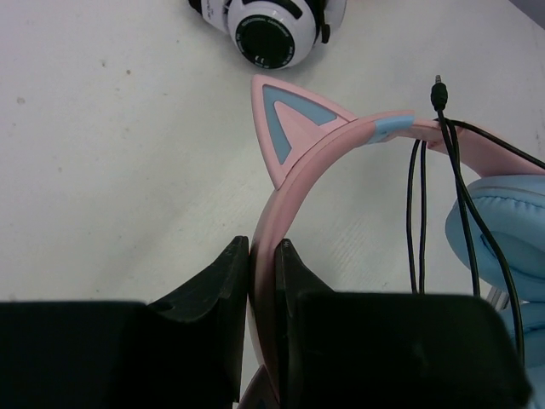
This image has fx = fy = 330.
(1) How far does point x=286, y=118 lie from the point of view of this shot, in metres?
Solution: 0.145
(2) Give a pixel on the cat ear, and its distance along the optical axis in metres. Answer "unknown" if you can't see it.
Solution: x=285, y=119, 0.145 m
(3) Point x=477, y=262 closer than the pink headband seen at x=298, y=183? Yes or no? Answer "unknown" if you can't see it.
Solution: no
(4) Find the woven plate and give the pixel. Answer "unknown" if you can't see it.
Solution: unknown
